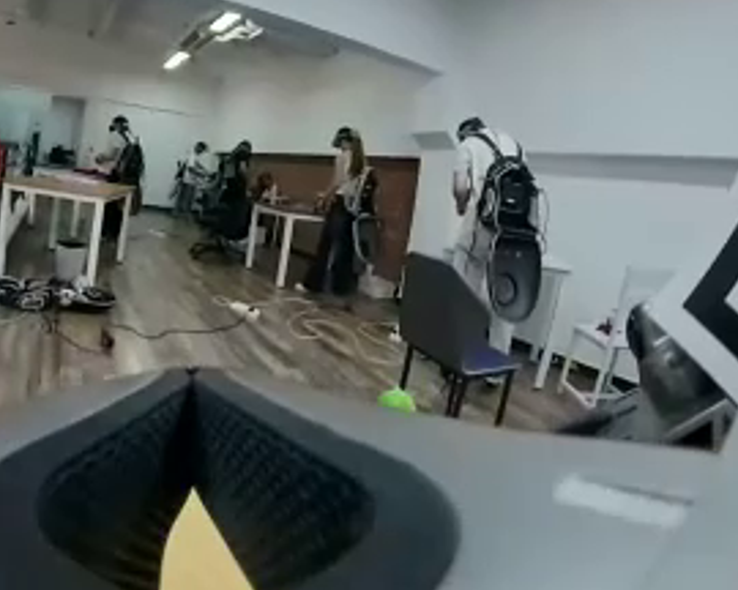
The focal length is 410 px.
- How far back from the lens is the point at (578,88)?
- 2958 mm
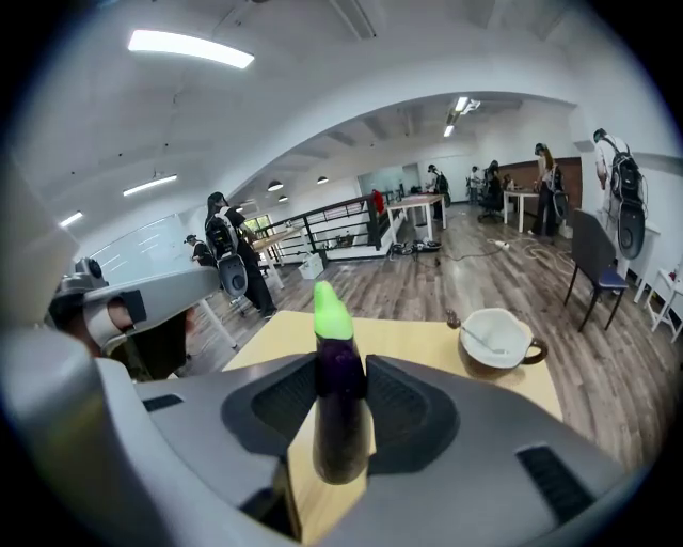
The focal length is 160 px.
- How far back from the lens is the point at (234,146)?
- 2658 mm
